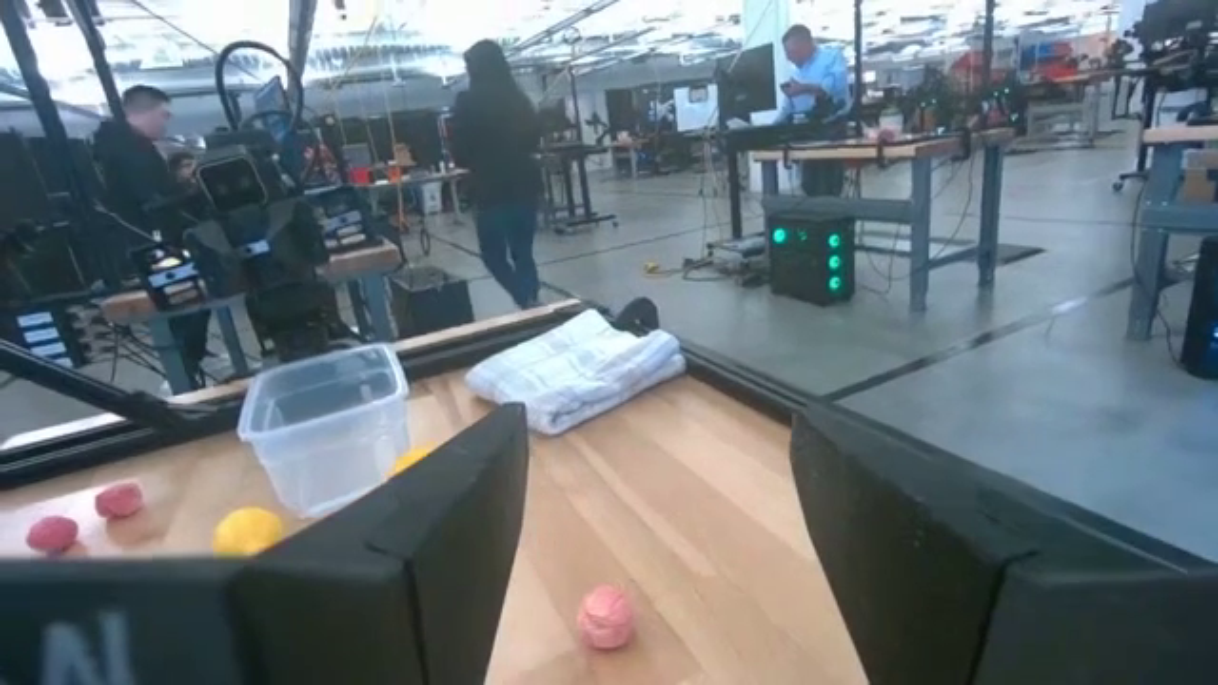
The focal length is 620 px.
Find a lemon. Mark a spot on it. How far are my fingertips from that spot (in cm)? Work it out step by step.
Where the fingertips would meet: at (671, 448), depth ≈ 10.9 cm
Lemon: at (252, 526), depth ≈ 41.3 cm
Forward = object depth - fingertip depth = 41.3 - 10.9 = 30.4 cm
Right of the fingertips ≈ -25.1 cm
Down from the fingertips ≈ 10.5 cm
Straight-line distance = √(forward² + right² + down²) = √(30.4² + (-25.1)² + 10.5²) = 40.8 cm
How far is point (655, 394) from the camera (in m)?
0.610
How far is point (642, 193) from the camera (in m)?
4.654
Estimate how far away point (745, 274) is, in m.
3.991
